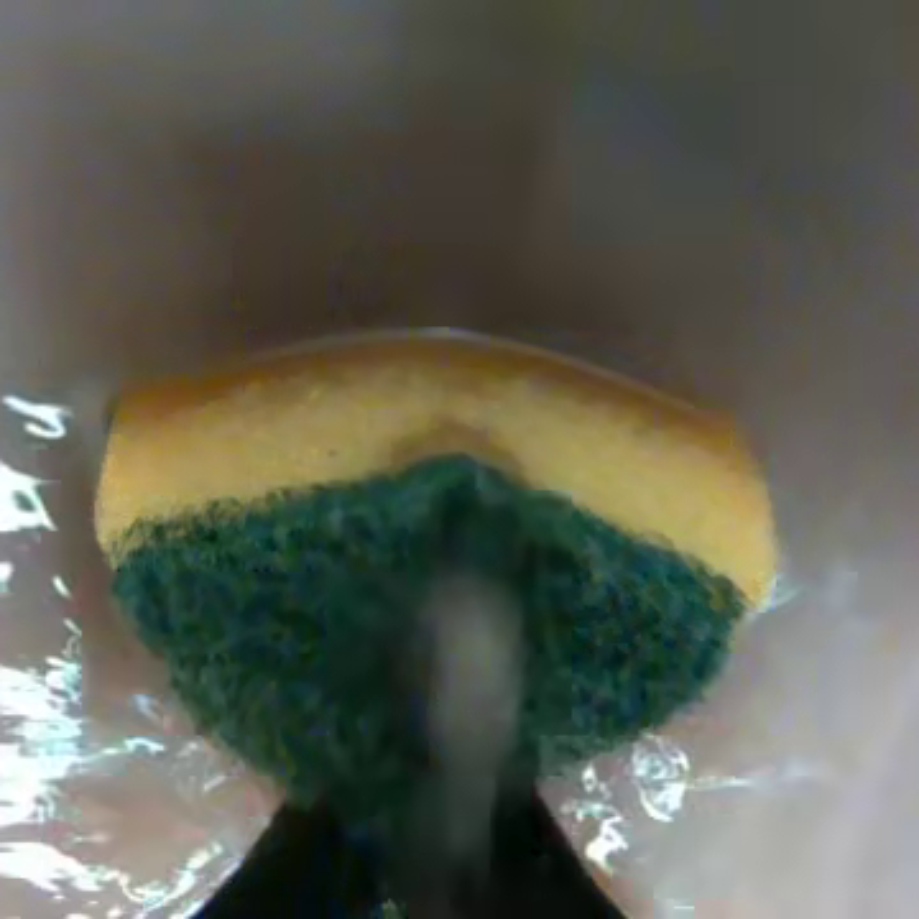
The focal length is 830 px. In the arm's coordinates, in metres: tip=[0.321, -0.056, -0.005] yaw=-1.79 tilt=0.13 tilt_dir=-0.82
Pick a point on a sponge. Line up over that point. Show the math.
Sponge: at (435, 550)
Spot straight below the gripper: (404, 748)
Error right in the picture ≈ 0.001 m
Error up in the picture ≈ 0.033 m
Picture right, in the arm's axes = (cos(yaw), sin(yaw)) = (cos(-1.79), sin(-1.79)) = (-0.217, -0.976)
Picture up, in the arm's axes = (-sin(yaw), cos(yaw)) = (0.976, -0.217)
Move = error right · picture right + error up · picture up = 0.001 · (-0.217, -0.976) + 0.033 · (0.976, -0.217) = (0.032, -0.008) m
New position = tip + move = (0.321, -0.056) + (0.032, -0.008) = (0.353, -0.064) m
Distance to move = √(0.032² + (-0.008)²) = 0.033 m
Lined up already (within 0.02 m)? 0.033 ≥ 0.02, so no
